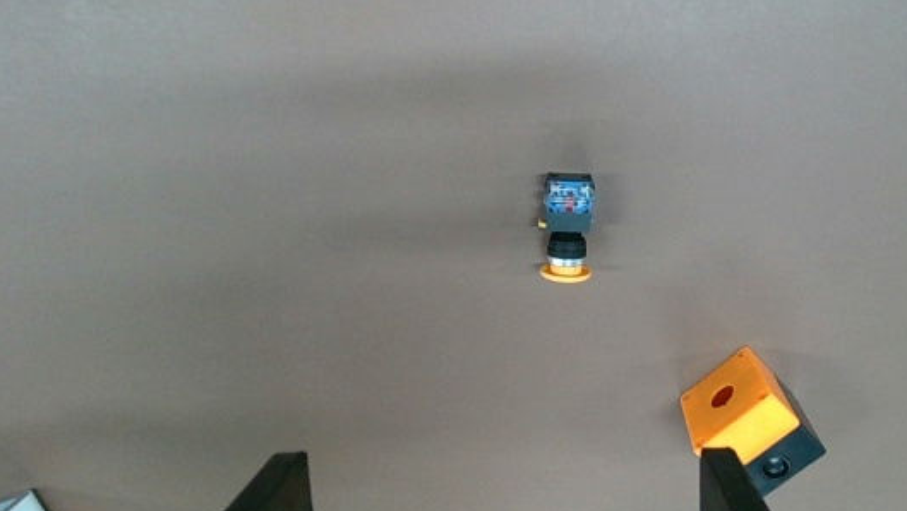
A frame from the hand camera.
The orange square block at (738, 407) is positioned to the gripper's right.
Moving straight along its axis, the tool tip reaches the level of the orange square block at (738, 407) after 0.31 metres.
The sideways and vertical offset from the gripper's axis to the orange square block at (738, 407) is 0.15 metres to the right and 0.11 metres down.
